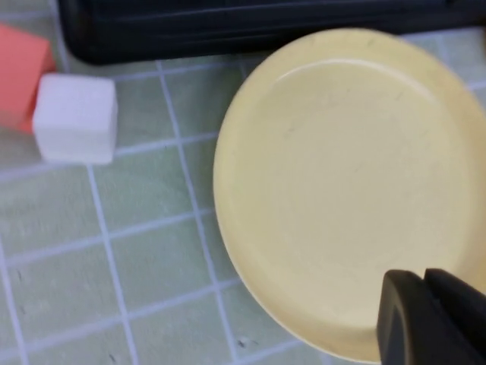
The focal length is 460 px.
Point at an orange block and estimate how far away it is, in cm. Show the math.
Location: (19, 77)
Edge pixels: (27, 32), (27, 131)
Size in the image = 131 − 32 = 99 px
Real size ≈ 4.4 cm
Distance from the camera = focal length × real size ÷ size in the image = 460 × 4.4 ÷ 99 = 20.4 cm
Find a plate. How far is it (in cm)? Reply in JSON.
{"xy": [342, 175], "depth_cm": 27.1}
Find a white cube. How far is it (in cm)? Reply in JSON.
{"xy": [77, 118], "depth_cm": 20.4}
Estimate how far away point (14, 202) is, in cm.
22.2
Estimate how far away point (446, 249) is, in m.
0.28
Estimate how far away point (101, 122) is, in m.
0.21
